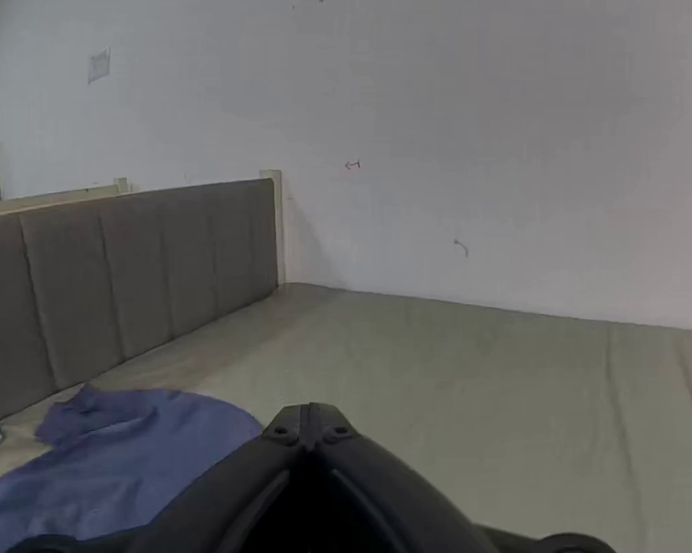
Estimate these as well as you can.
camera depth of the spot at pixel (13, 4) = 175.2 cm
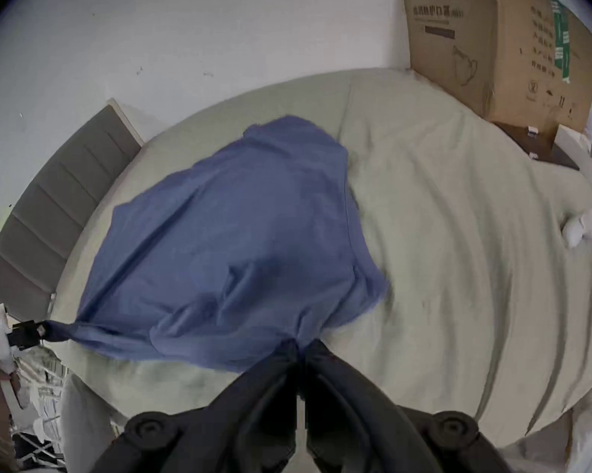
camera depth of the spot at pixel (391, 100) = 46.4 cm
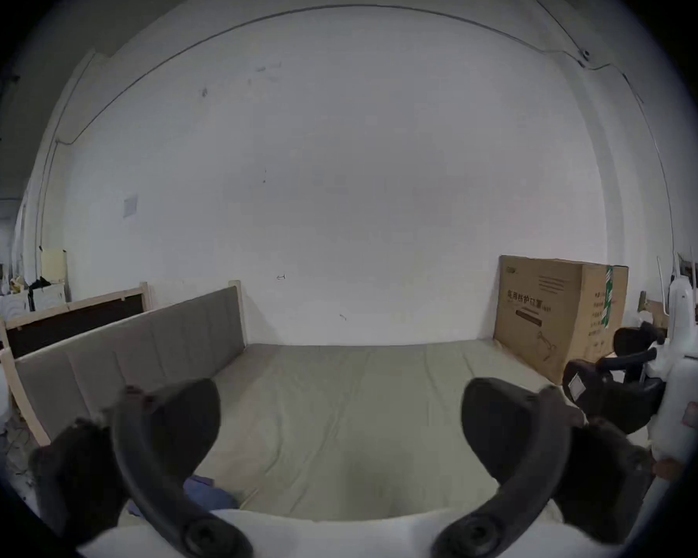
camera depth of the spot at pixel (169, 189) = 109.3 cm
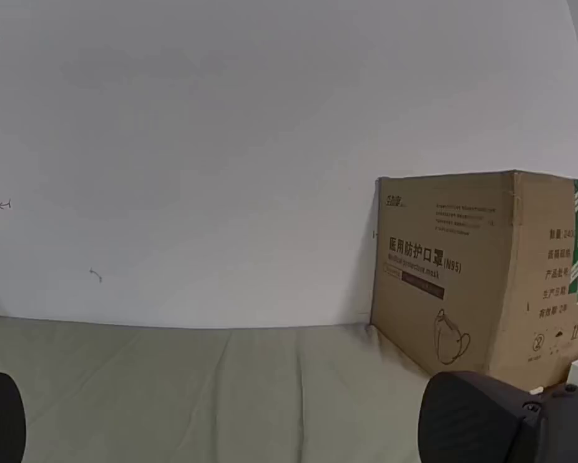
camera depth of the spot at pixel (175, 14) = 96.8 cm
